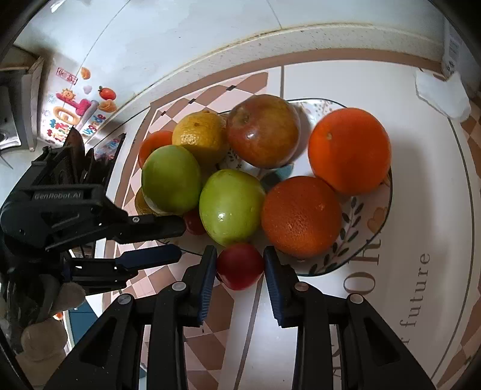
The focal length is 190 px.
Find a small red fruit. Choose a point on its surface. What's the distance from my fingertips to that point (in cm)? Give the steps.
Where the fingertips would meet: pixel (240, 254), depth ≈ 12.9 cm
Small red fruit: pixel (240, 265), depth ≈ 10.1 cm
Forward = object depth − fingertip depth = 10.1 − 12.9 = -2.8 cm
Right of the fingertips ≈ -0.1 cm
Down from the fingertips ≈ -0.1 cm
Distance = √(forward² + right² + down²) = √((-2.8)² + (-0.1)² + (-0.1)²) = 2.8 cm
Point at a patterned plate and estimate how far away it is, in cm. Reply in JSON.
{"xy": [365, 220], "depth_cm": 11.1}
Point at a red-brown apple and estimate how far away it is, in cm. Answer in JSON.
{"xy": [263, 130], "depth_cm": 12.7}
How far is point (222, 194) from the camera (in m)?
0.130
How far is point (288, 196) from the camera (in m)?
0.107
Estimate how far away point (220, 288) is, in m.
0.174
